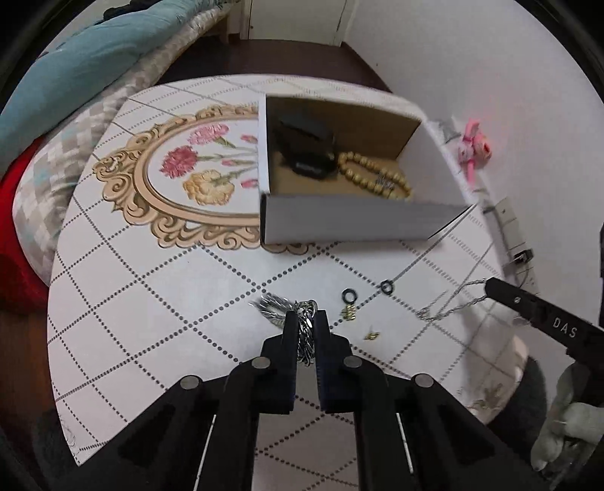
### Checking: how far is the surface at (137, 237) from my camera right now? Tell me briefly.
Somewhere near 173 millimeters.

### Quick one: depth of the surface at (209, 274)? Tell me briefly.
Roughly 176 millimeters from the viewpoint.

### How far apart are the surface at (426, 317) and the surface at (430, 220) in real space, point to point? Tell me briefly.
My estimate is 93 millimeters.

